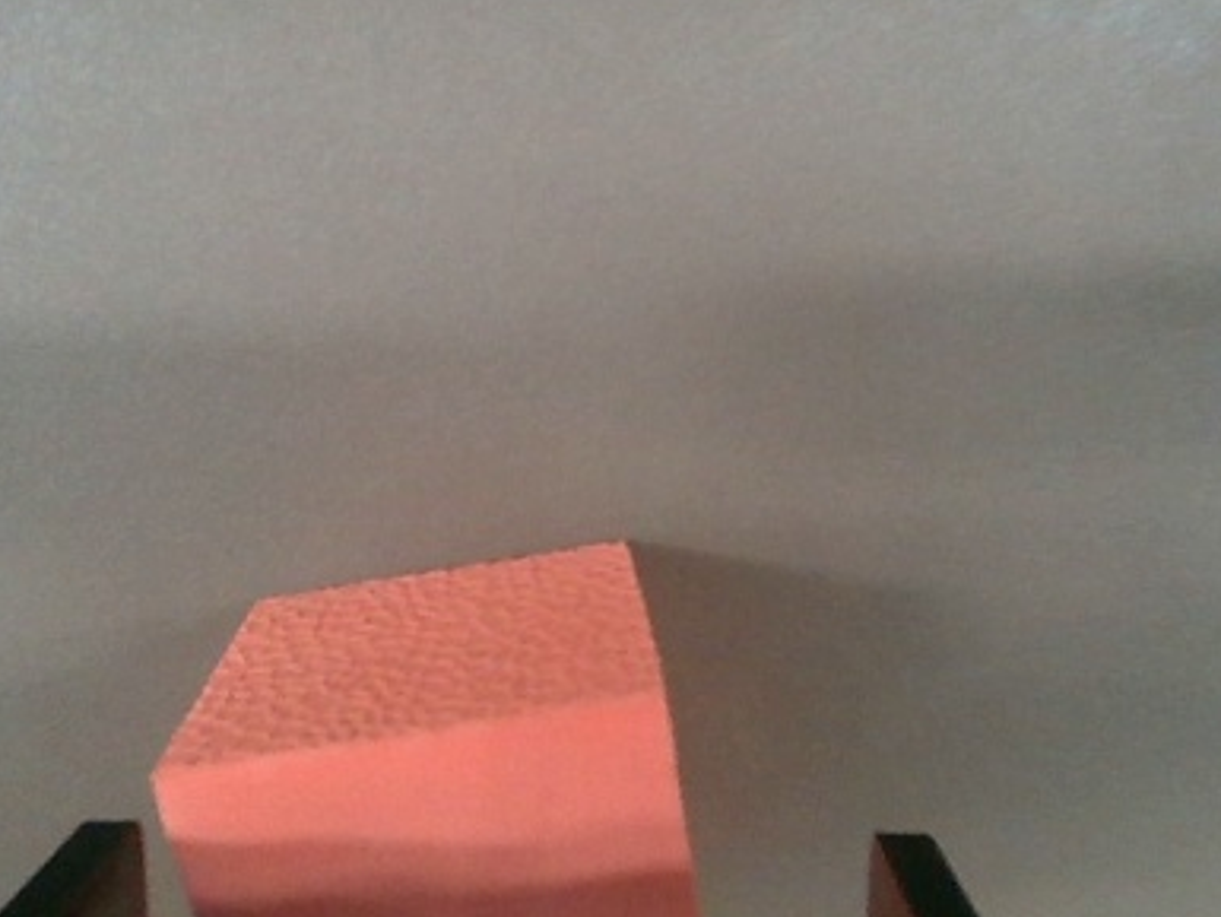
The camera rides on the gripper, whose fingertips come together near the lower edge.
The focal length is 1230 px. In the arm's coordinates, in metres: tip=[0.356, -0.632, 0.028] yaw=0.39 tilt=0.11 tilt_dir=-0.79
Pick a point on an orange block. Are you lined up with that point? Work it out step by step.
Orange block: at (455, 874)
Where the gripper would land: (509, 894)
Gap right in the image ≈ -0.005 m
Gap up in the image ≈ 0.018 m
Image right, in the arm's axes = (cos(yaw), sin(yaw)) = (cos(0.39), sin(0.39)) = (0.925, 0.380)
Image up, in the arm's axes = (-sin(yaw), cos(yaw)) = (-0.380, 0.925)
Move = gap right × image right + gap up × image up = -0.005 × (0.925, 0.380) + 0.018 × (-0.380, 0.925) = (-0.011, 0.015) m
Goal = tip + move = (0.356, -0.632) + (-0.011, 0.015) = (0.345, -0.617) m
Distance to move = √((-0.011)² + 0.015²) = 0.019 m
Lined up (within 0.02 m)? 0.019 < 0.02, so yes
